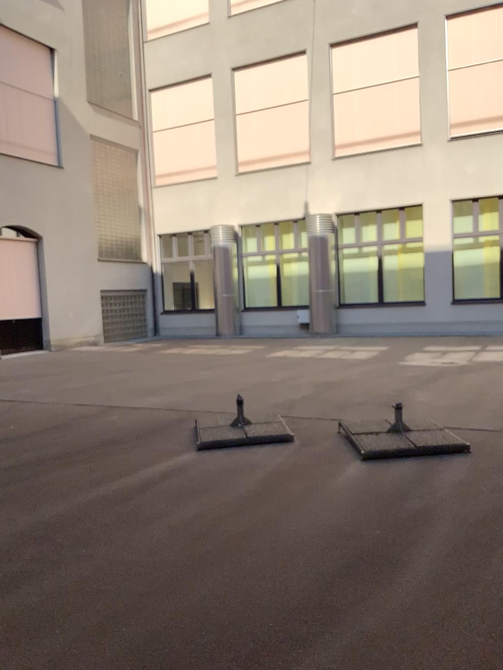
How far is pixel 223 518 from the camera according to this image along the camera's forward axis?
11.5 feet

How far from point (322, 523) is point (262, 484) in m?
0.79

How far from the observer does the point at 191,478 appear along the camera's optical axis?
14.0 feet

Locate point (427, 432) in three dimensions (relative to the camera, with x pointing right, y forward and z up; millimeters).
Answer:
(1506, 4895, -854)

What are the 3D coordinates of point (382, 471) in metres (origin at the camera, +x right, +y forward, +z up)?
(0.96, 4.17, -1.02)

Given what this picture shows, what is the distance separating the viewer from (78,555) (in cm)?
312

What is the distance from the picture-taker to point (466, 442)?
4641mm

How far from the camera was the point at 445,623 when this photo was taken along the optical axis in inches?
92.4

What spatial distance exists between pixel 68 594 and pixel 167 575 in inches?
18.8

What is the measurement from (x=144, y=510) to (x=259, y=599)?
1.34 meters

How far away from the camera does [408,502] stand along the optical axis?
3.59 m

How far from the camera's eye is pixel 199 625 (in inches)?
95.4

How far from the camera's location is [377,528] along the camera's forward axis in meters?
3.25

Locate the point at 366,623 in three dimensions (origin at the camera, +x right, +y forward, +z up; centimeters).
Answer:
(48, 237, -121)

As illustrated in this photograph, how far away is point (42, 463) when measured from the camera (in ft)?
15.9
